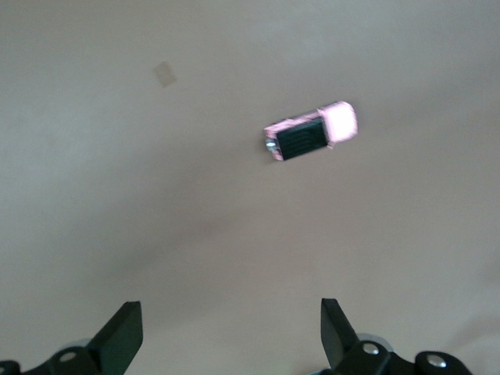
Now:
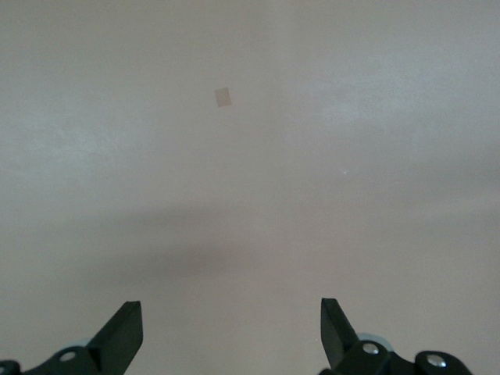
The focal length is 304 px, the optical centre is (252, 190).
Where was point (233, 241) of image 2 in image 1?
[229, 225]
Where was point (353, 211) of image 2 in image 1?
[346, 159]
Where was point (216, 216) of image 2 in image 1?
[202, 206]
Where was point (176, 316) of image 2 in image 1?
[198, 308]
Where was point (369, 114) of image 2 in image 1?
[339, 44]
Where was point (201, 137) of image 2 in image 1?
[157, 129]
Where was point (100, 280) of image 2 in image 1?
[111, 299]
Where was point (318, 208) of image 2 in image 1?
[308, 167]
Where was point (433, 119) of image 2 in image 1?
[416, 27]
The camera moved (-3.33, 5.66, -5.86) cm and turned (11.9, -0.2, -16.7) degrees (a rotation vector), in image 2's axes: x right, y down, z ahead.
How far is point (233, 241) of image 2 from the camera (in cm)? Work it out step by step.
In image 1: (229, 225)
Lens distortion: small
With the camera's turn undone = (229, 225) rotated by (-11.9, 0.2, 16.7) degrees = (210, 282)
Disparity in y = 282 - 241 = 41 px
Pixels from centre = 282 - 190 = 92 px
Depth = (focal length · move down - pixels from centre · move ahead) / disparity = (304 · 5.66 - 92 · (-5.86)) / 41 = (1720.64 - (-539.12)) / 41 = 2259.76 / 41 = 55.1 cm
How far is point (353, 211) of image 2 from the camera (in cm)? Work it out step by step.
In image 1: (346, 159)
Lens distortion: small
With the camera's turn undone = (346, 159) rotated by (-11.9, 0.2, 16.7) degrees = (344, 250)
Disparity in y = 250 - 211 = 39 px
Pixels from centre = 250 - 190 = 60 px
Depth = (focal length · move down - pixels from centre · move ahead) / disparity = (304 · 5.66 - 60 · (-5.86)) / 39 = (1720.64 - (-351.6)) / 39 = 2072.24 / 39 = 53.1 cm
